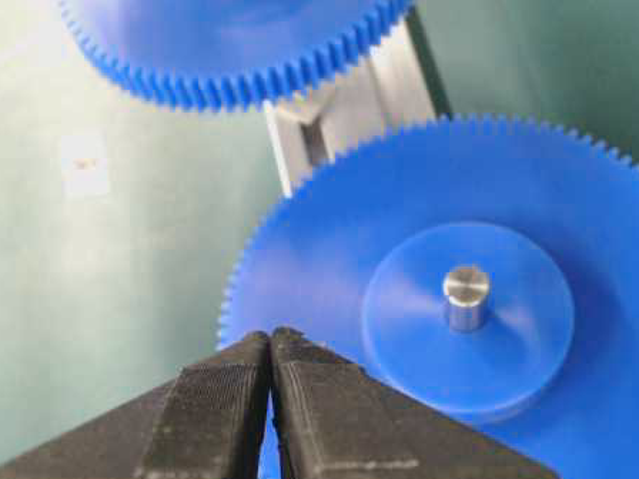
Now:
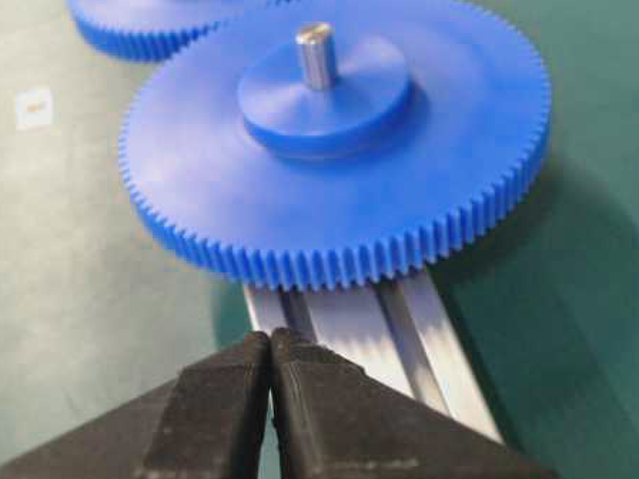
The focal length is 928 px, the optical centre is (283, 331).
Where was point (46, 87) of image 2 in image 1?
[97, 132]
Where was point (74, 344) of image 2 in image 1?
out of view
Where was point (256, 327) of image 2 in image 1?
out of view
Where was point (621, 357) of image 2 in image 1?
out of view
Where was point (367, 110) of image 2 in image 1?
[524, 378]
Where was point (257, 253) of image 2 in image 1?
out of view
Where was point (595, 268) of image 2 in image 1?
out of view
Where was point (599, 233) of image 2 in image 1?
out of view
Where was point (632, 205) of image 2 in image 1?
out of view
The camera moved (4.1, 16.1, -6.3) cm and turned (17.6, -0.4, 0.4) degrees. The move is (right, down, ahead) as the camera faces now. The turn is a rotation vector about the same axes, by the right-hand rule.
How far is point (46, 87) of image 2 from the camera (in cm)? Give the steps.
In image 1: (97, 132)
Lens distortion: small
With the camera's turn undone = (97, 132) rotated by (-17.6, 0.4, -0.4) degrees = (107, 422)
Parallax in y = 422 - 87 = 335 px
Pixels from centre = 422 - 331 = 91 px
Depth = (focal length * move down - pixels from centre * move ahead) / parallax = (928 * 16.1 - 91 * (-6.3)) / 335 = (14940.8 - (-573.3)) / 335 = 15514.1 / 335 = 46.3 cm
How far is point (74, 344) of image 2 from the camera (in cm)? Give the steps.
In image 1: out of view, so can't triangulate
Estimated depth: about 34.5 cm
